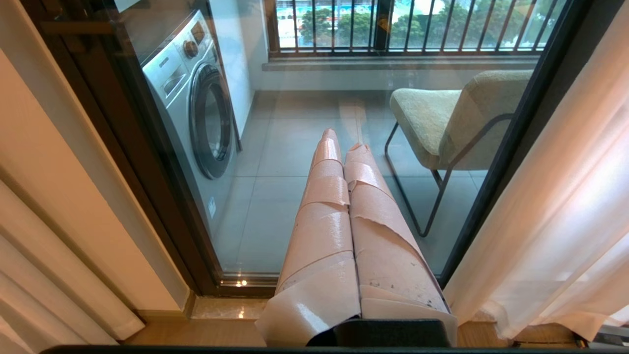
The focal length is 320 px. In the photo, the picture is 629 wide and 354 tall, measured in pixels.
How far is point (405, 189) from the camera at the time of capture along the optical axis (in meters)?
0.95

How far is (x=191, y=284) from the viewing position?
1.21 m

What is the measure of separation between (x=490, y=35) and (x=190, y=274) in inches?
44.91

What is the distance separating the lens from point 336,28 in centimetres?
64.2

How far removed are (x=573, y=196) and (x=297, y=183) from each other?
0.67 m

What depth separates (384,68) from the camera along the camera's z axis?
27.21 inches

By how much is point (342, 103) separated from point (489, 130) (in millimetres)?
360

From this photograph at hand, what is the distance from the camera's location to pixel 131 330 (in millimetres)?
1154

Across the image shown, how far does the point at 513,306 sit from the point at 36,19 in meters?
1.40

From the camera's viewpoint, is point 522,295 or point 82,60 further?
point 522,295

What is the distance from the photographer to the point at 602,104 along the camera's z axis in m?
0.52

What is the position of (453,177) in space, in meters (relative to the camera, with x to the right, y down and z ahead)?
(0.386, -0.017, 0.890)

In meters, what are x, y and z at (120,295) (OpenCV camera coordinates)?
(-0.663, 0.381, 1.084)

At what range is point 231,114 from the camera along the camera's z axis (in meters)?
0.81

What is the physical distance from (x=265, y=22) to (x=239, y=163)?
0.40 meters

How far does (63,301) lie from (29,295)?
3.53 inches

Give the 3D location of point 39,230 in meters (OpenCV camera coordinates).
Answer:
(-0.683, 0.117, 0.783)

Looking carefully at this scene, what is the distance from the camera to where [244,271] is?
1.33m

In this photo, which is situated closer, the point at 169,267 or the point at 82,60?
the point at 82,60

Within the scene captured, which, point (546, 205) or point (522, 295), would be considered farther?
point (522, 295)

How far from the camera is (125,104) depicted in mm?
669
